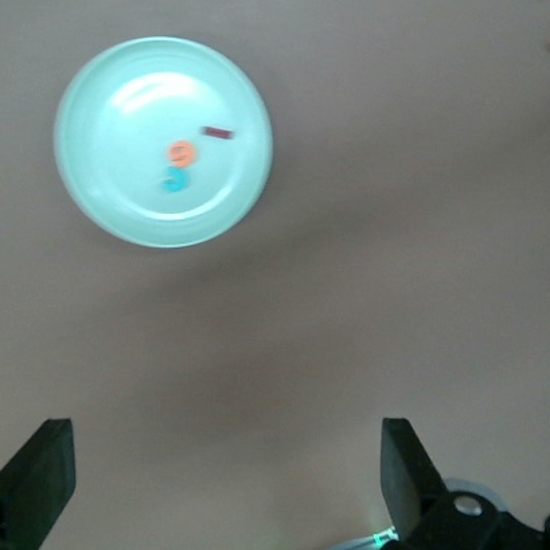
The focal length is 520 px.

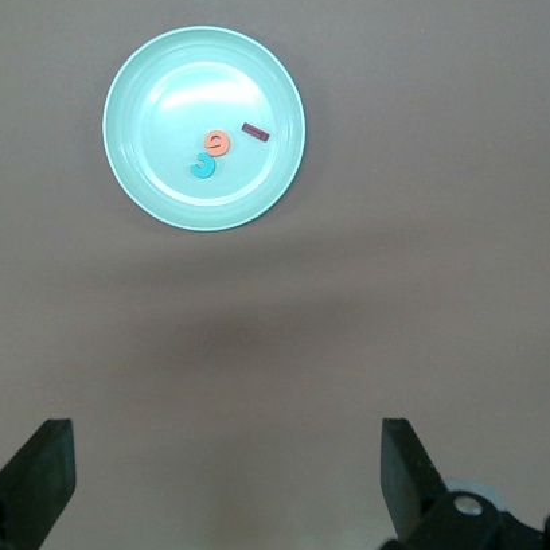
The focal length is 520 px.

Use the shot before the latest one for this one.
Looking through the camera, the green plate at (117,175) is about 20 inches away.
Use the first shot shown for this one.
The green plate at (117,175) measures 8 inches across.
